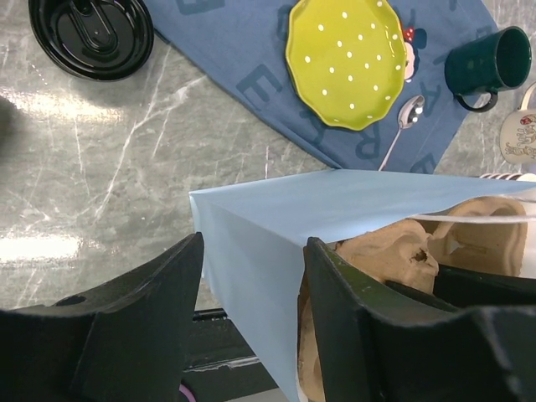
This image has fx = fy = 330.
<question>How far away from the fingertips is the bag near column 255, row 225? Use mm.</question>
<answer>51 millimeters</answer>
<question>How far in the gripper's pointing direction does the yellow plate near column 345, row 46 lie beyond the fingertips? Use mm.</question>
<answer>368 millimeters</answer>
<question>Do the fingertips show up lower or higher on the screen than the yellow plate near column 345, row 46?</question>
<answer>Lower</answer>
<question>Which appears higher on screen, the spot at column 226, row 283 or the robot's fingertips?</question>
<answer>The robot's fingertips</answer>
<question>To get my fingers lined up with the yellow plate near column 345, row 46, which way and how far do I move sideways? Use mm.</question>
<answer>Right by 108 millimeters</answer>
